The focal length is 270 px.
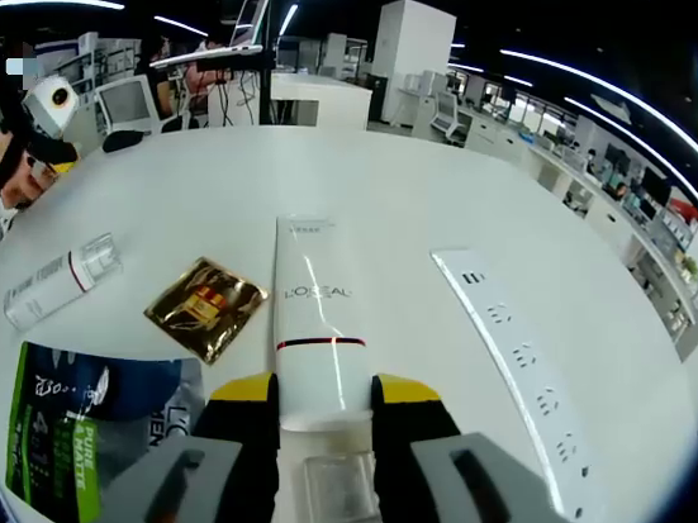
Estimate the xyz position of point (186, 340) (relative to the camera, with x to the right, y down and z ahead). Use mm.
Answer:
(-93, 46, 130)

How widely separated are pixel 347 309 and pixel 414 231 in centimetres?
15.1

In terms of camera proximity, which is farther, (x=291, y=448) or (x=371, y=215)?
(x=371, y=215)

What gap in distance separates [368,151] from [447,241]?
26.3cm

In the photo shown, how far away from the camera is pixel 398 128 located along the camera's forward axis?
3.962 m

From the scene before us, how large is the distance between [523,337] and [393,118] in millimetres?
4572

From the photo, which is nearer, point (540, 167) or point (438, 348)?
point (438, 348)

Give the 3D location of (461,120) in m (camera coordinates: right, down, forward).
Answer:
(1.354, -1.630, 2.620)

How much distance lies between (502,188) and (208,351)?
1.797 feet

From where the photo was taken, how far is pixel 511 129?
2378 millimetres

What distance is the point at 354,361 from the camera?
11.2 centimetres

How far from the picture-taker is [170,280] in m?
0.160

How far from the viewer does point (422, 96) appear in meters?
3.127

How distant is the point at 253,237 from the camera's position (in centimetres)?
21.2

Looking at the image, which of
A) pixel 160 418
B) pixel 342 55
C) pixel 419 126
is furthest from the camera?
pixel 342 55

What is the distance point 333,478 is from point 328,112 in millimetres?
2035

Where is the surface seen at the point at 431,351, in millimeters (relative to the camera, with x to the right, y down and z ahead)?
(53, 57, 158)

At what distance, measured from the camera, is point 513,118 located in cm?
358.5

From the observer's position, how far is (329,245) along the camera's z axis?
19.2 cm

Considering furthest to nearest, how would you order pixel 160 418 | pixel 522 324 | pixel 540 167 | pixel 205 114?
pixel 540 167 → pixel 205 114 → pixel 522 324 → pixel 160 418

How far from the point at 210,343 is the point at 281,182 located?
0.711ft

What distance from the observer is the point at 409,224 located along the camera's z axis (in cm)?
27.0

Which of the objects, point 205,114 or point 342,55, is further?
point 342,55
